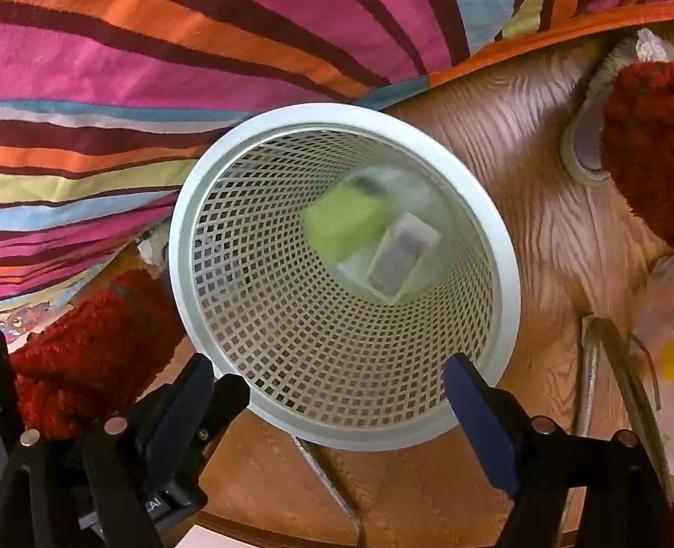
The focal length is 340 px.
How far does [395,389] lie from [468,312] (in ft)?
0.291

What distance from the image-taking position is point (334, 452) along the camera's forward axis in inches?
22.76

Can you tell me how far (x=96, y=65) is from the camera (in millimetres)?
74

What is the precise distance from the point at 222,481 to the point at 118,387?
73.6cm

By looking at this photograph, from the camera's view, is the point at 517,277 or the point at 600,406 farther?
the point at 600,406

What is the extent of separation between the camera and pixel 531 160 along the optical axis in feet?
1.036

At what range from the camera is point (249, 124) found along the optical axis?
176 millimetres

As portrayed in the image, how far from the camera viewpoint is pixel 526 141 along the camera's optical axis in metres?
0.310

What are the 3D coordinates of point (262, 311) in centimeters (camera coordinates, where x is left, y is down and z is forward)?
(7.2, 3.6, 31.7)

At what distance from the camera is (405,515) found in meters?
0.588

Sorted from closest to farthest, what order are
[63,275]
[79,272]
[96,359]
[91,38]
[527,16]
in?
1. [91,38]
2. [527,16]
3. [96,359]
4. [63,275]
5. [79,272]

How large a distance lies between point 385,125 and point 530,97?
26.5 cm

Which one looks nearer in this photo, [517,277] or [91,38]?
[91,38]

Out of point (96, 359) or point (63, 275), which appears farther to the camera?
point (63, 275)

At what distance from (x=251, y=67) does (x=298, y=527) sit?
1046 mm

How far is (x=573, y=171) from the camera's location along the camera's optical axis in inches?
11.37

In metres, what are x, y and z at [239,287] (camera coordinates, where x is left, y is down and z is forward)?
(0.091, 0.012, 0.301)

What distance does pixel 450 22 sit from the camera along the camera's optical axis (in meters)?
0.129

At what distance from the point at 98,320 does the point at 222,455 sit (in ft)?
2.041

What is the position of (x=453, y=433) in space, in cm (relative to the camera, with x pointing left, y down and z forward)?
(-18.9, 25.6, 47.0)

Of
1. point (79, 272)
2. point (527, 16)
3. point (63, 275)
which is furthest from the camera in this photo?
point (79, 272)

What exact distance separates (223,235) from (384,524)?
0.750m

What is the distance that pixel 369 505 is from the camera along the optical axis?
61.2 centimetres
